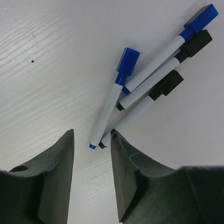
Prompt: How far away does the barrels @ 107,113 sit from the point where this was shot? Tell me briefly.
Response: 18.2 cm.

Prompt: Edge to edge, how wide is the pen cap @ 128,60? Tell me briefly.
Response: About 1.4 cm.

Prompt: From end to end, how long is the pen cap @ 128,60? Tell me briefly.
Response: My estimate is 2.3 cm.

